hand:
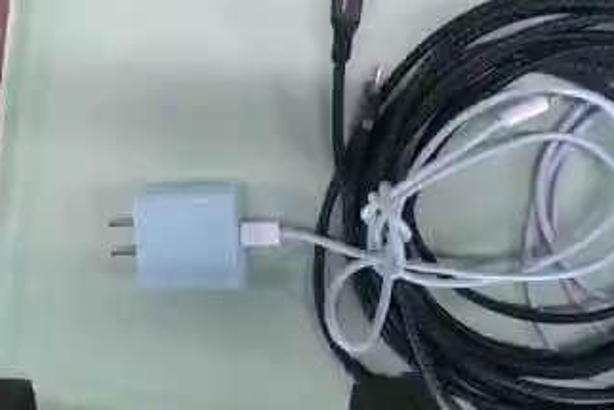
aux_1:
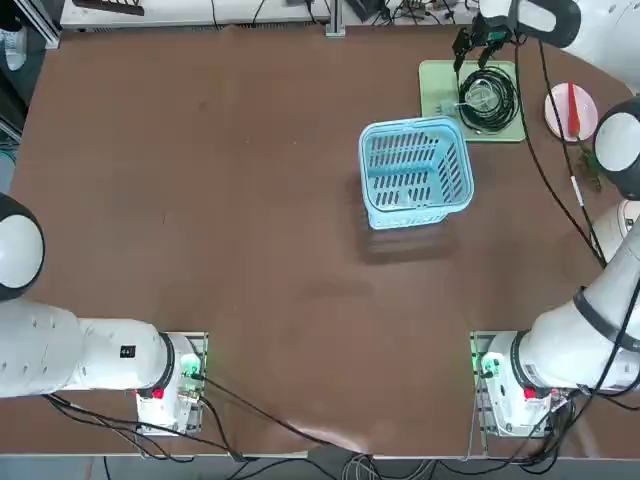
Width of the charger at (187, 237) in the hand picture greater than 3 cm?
yes

